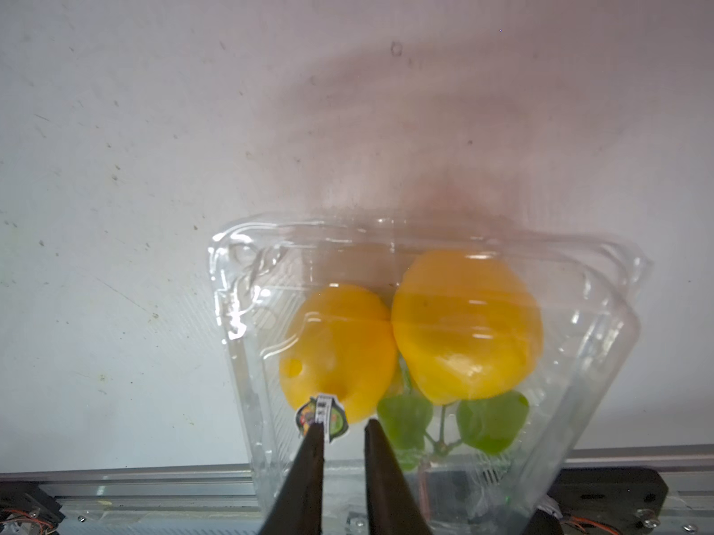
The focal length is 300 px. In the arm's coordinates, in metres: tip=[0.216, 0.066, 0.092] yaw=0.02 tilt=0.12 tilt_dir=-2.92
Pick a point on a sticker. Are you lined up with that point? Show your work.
Sticker: at (324, 409)
Where the gripper would land: (360, 348)
Gap right in the image ≈ -0.012 m
Gap up in the image ≈ -0.015 m
Image right, in the arm's axes = (cos(yaw), sin(yaw)) = (cos(0.02), sin(0.02)) = (1.000, 0.020)
Image up, in the arm's axes = (-sin(yaw), cos(yaw)) = (-0.020, 1.000)
Move = gap right × image right + gap up × image up = -0.012 × (1.000, 0.020) + (-0.015) × (-0.020, 1.000) = (-0.012, -0.015) m
New position = tip + move = (0.216, 0.066) + (-0.012, -0.015) = (0.204, 0.051) m
Distance to move = √((-0.012)² + (-0.015)²) = 0.019 m
Lined up (within 0.02 m)? 0.019 < 0.02, so yes
